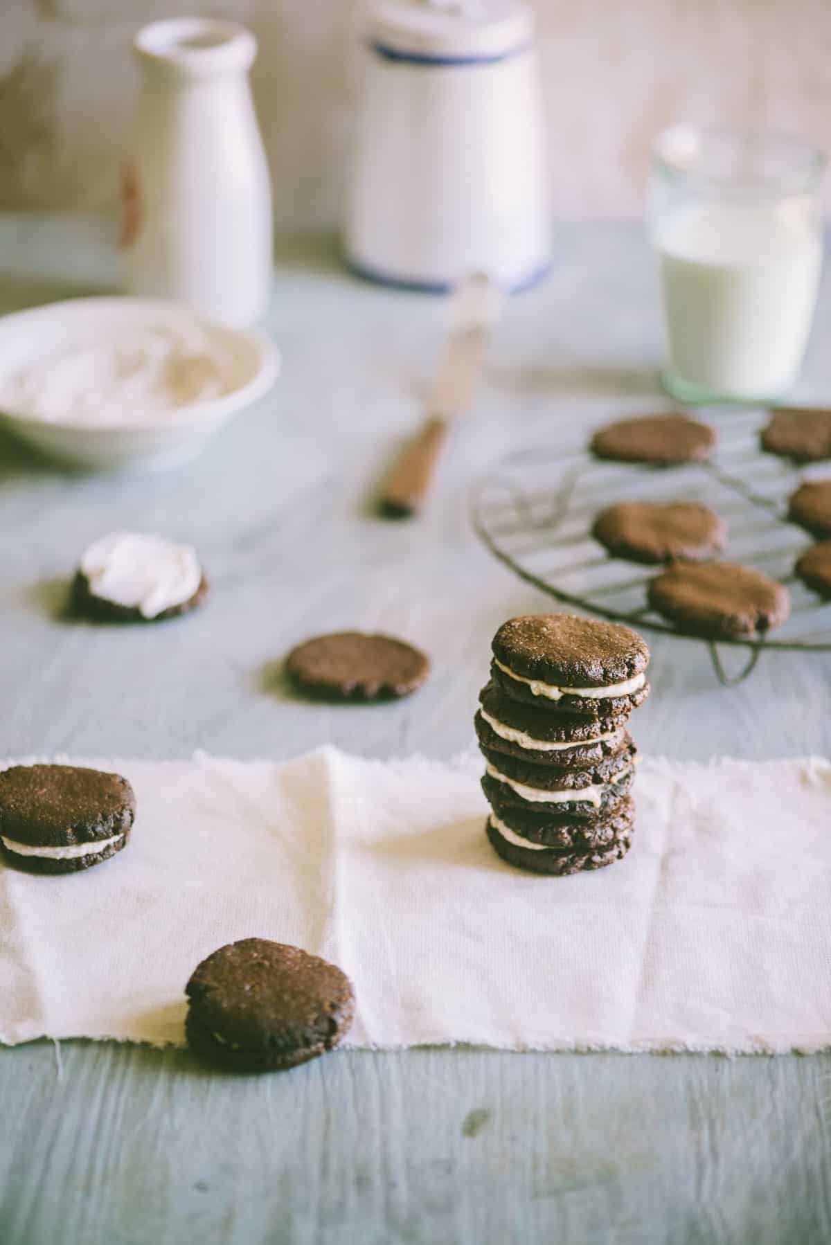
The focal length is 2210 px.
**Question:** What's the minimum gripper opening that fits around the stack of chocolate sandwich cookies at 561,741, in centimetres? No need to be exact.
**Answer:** ~5 centimetres

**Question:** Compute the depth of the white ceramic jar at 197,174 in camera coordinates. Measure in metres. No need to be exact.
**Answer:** ~1.05 metres

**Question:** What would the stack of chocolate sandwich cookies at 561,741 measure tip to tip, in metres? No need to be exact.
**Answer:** ~0.09 metres

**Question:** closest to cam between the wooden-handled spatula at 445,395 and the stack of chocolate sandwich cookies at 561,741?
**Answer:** the stack of chocolate sandwich cookies

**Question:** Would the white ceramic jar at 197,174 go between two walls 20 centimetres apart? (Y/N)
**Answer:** Y

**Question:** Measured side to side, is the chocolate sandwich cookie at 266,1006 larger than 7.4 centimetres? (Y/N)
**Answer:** N

